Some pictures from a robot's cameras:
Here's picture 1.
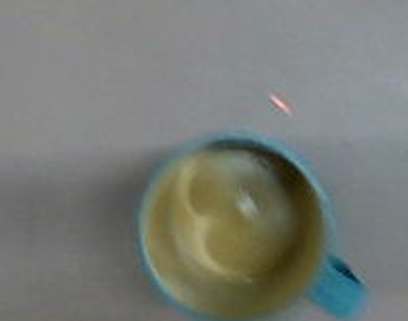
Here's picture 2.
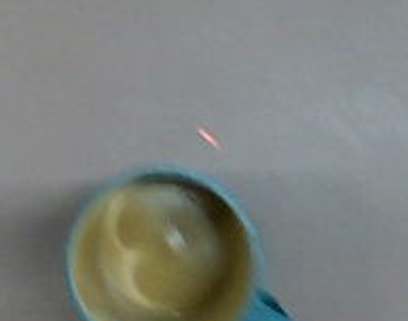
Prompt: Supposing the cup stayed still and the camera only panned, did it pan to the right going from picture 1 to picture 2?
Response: Yes.

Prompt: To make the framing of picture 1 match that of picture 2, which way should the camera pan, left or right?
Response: Right.

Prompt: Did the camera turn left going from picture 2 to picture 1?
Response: Yes.

